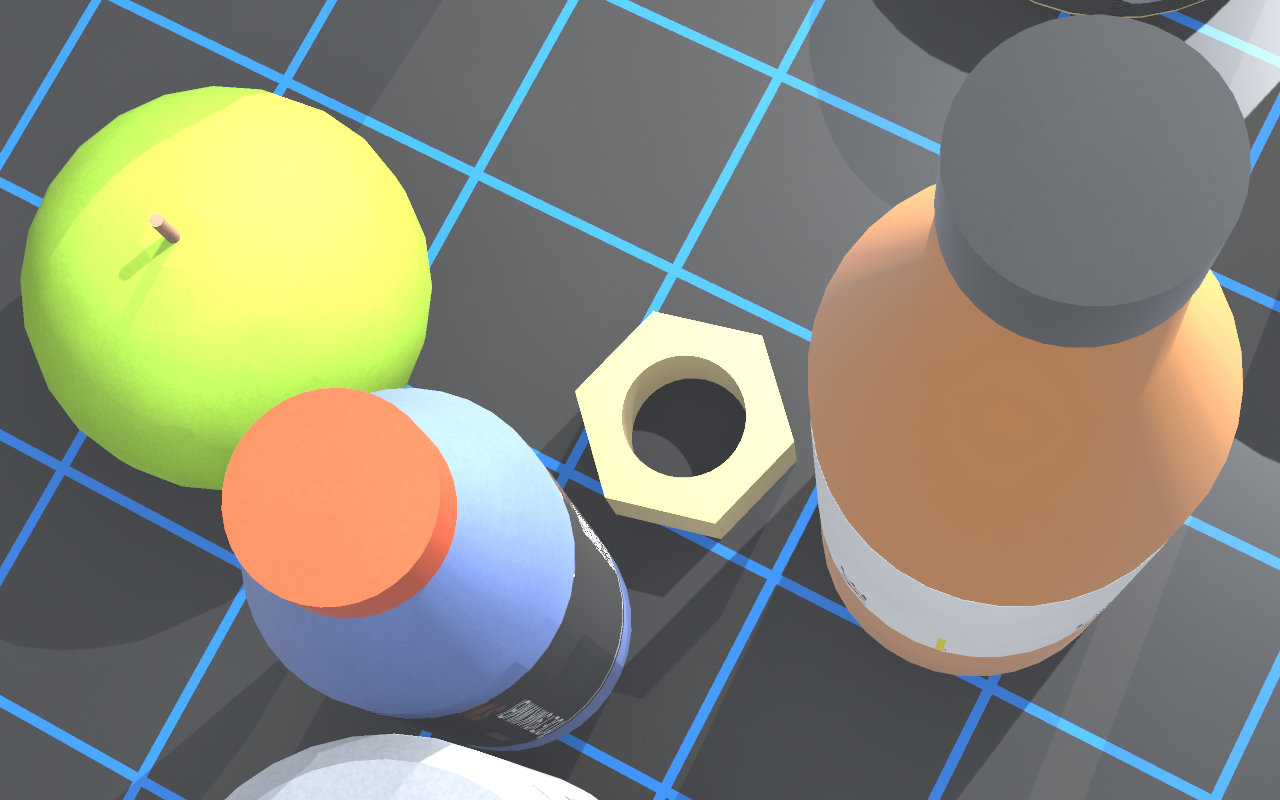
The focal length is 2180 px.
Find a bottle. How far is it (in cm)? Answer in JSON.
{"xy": [424, 566], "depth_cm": 29.6}
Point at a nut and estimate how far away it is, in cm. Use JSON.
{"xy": [660, 365], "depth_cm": 43.5}
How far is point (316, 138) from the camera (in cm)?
40.6
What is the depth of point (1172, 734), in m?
0.43
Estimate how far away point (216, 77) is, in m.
0.47
